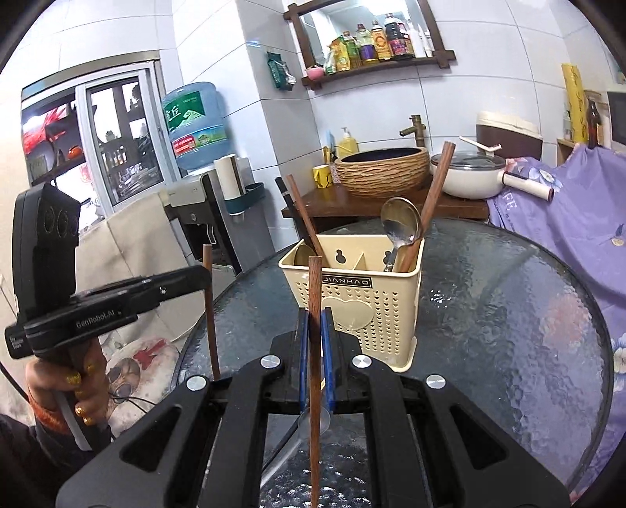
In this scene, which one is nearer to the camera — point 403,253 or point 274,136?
point 403,253

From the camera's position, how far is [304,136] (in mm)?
1117

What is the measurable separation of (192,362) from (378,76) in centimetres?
129.0

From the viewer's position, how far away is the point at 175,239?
1.079 metres

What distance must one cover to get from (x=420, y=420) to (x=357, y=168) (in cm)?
82.1

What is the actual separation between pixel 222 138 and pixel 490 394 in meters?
1.163

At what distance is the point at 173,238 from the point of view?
107.5 centimetres

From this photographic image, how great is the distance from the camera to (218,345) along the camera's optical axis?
382 millimetres

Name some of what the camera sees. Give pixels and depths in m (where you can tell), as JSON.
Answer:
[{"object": "metal spoon", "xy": [401, 224], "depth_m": 0.219}, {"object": "glass table", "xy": [528, 332]}]

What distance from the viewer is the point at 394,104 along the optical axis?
3.118ft

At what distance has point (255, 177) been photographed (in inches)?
42.01

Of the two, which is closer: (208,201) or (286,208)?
(208,201)

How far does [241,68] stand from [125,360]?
117.8 cm

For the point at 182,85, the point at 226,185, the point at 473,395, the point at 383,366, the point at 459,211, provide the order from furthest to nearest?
the point at 182,85, the point at 226,185, the point at 459,211, the point at 473,395, the point at 383,366

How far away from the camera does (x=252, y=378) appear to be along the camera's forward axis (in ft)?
0.227

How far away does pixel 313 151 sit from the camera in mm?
1187

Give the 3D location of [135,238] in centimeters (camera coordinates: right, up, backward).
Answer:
(-81.4, 6.6, -89.4)

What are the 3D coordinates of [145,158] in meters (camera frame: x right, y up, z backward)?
(-0.860, 0.488, -0.951)
